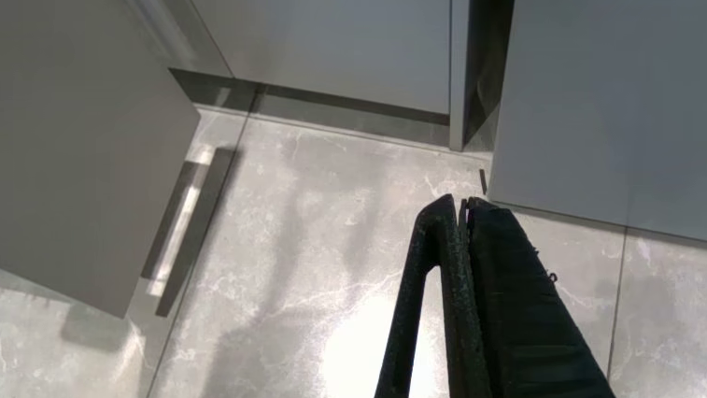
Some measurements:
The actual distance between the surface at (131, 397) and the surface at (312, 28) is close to 517 mm.
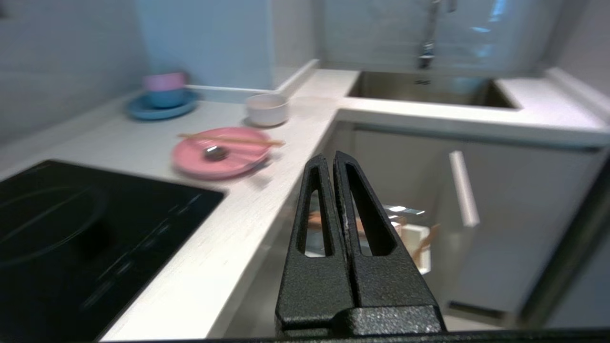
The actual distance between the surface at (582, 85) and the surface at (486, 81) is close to 362 mm.
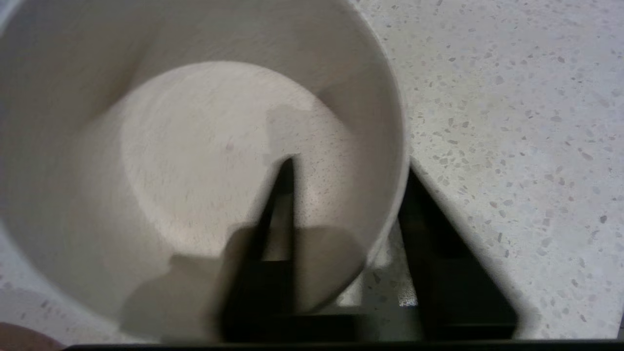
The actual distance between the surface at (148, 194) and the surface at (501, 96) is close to 186 mm.
